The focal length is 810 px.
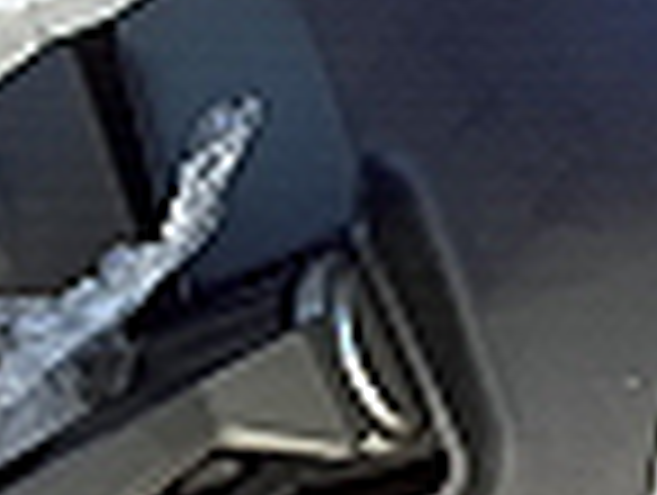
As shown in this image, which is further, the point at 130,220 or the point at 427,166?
the point at 130,220

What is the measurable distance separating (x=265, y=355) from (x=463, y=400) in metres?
0.14

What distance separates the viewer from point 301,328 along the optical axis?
432 mm

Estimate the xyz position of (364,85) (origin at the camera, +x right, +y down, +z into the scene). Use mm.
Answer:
(23, -101, 510)

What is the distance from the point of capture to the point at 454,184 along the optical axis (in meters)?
0.48

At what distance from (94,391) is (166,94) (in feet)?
0.82

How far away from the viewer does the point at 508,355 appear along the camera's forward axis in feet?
1.55

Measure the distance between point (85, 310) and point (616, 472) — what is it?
1.025ft

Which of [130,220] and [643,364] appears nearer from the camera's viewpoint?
[643,364]

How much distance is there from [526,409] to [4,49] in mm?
797

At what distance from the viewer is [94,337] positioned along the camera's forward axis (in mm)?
463

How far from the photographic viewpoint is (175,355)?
0.49 metres

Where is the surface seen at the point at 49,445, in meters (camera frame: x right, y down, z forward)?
(-0.111, 0.080, 0.340)

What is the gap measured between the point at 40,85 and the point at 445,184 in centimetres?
34.3

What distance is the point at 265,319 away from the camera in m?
0.47

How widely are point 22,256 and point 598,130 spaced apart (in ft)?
1.47

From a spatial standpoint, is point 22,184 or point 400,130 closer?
point 400,130

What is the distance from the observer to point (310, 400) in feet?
1.37

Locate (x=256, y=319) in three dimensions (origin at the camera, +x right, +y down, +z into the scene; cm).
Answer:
(-4.0, 4.2, 47.4)

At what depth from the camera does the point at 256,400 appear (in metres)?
0.40

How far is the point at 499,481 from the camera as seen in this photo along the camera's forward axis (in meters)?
0.48
